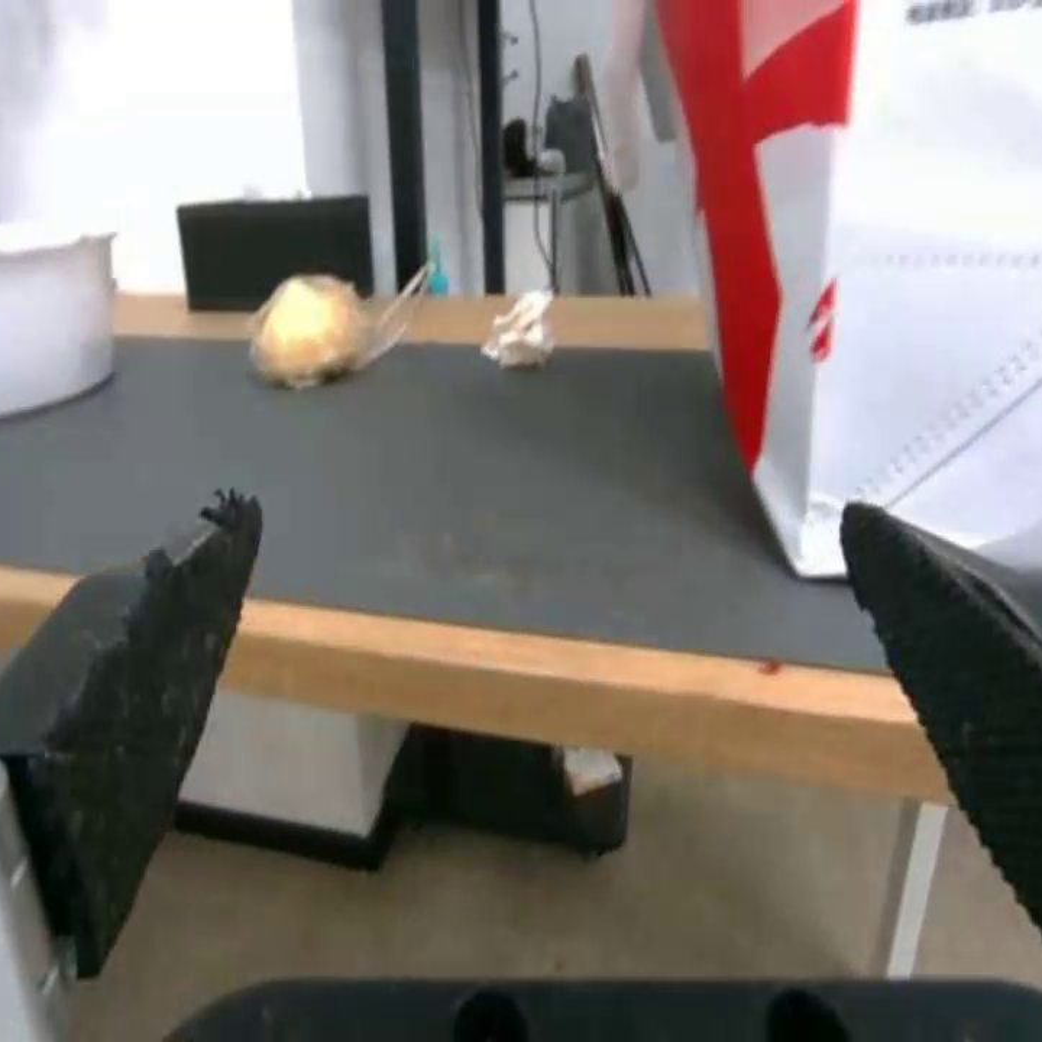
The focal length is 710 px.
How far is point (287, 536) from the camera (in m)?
0.341
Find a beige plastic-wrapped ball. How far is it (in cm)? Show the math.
Location: (310, 335)
Edge pixels: (252, 331), (369, 331)
Size in the image = 369 − 252 = 117 px
Real size ≈ 9.0 cm
Distance = focal length × real size / size in the image = 710 × 9.0 / 117 = 54.6 cm
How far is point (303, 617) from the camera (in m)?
0.286
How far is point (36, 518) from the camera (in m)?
0.362
